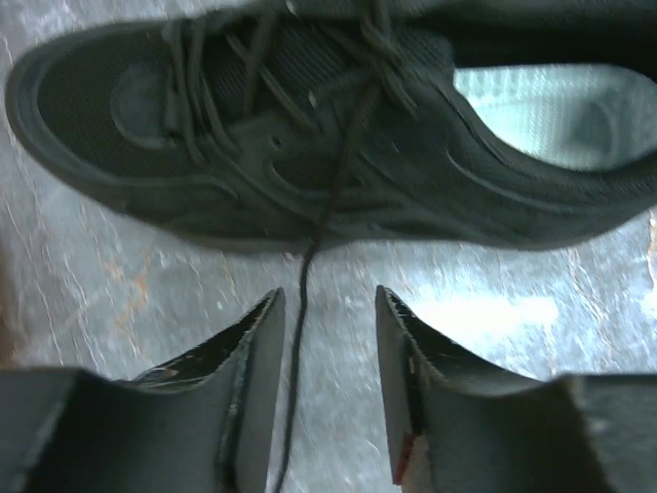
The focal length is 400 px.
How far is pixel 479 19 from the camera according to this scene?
0.122 metres

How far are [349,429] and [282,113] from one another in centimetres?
17.6

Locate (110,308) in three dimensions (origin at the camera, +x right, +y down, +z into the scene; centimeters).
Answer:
(-12.5, 3.4, 22.2)

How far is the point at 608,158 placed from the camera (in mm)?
157

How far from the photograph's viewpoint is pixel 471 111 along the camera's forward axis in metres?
0.113

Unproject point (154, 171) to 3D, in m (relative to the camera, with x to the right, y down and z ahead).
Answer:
(-0.068, -0.029, 0.152)

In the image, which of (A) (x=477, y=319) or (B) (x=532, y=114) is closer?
(B) (x=532, y=114)

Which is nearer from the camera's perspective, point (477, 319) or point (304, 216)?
point (304, 216)

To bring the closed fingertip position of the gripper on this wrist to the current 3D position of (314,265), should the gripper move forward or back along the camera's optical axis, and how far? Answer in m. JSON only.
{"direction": "forward", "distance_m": 0.069}

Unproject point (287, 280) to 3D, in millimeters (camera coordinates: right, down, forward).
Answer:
(-25, 18, 219)

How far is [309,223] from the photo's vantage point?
0.158 m

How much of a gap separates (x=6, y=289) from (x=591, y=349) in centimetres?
32.6

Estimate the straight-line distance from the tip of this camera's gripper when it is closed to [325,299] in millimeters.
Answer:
71

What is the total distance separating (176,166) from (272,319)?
73 millimetres

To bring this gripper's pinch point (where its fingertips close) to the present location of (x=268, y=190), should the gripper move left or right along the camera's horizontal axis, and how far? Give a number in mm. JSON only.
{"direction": "left", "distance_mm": 22}

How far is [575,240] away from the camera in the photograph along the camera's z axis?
0.164m

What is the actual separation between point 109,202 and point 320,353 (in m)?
0.128

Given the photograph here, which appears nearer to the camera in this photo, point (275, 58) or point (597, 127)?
point (275, 58)

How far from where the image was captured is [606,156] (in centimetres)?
15.7

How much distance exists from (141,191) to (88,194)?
0.101 ft

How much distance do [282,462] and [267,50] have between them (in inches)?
8.23

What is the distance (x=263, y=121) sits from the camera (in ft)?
0.420

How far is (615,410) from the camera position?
0.032 meters

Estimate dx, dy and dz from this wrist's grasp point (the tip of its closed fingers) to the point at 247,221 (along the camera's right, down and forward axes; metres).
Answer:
(-0.034, -0.029, 0.016)

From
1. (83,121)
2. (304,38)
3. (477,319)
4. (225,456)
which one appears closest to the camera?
(225,456)

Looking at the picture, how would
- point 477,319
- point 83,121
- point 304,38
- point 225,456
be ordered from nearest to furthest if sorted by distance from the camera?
point 225,456 → point 304,38 → point 83,121 → point 477,319

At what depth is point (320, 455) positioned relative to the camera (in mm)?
225
